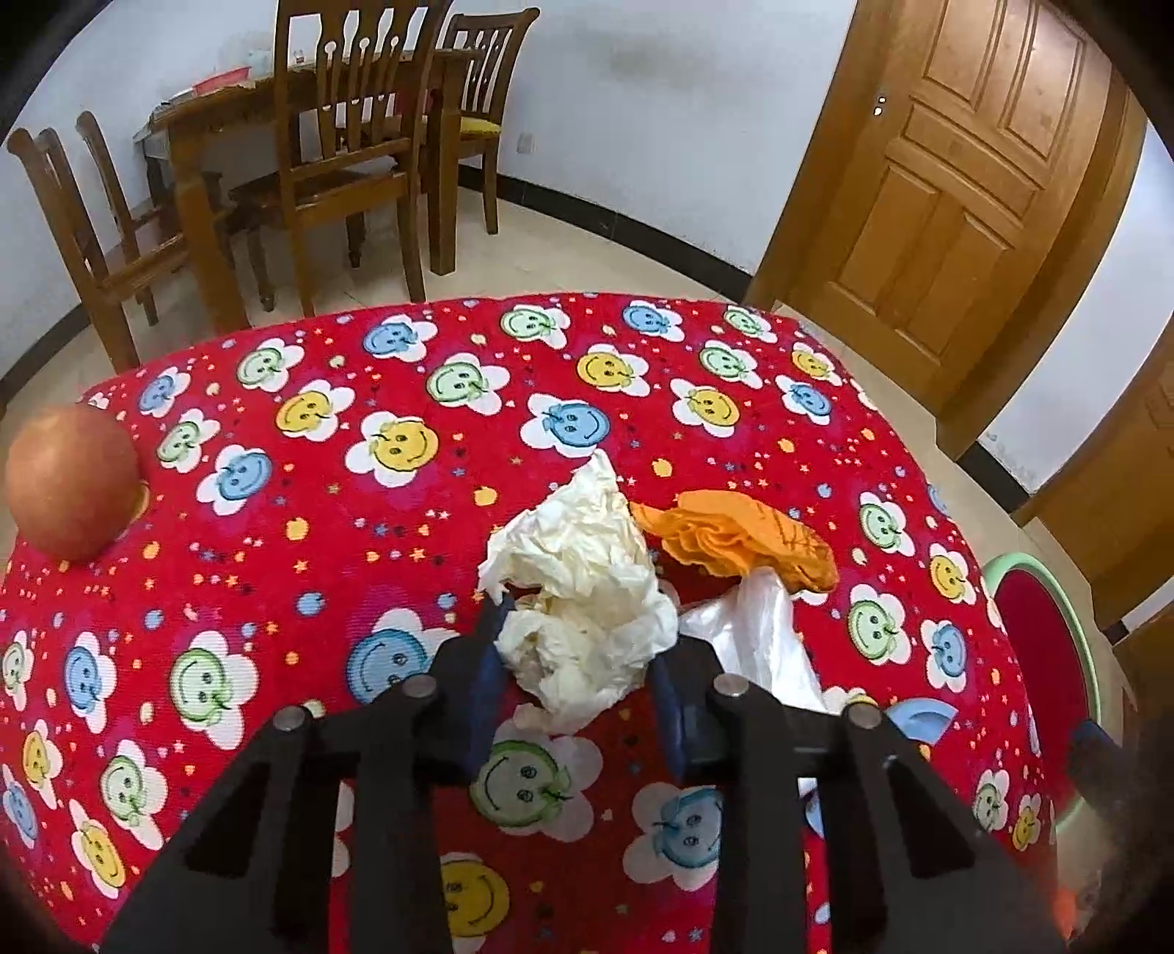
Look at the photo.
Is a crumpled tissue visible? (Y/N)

Y

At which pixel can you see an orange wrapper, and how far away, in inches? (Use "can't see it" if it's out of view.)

(x=734, y=540), 4.3 in

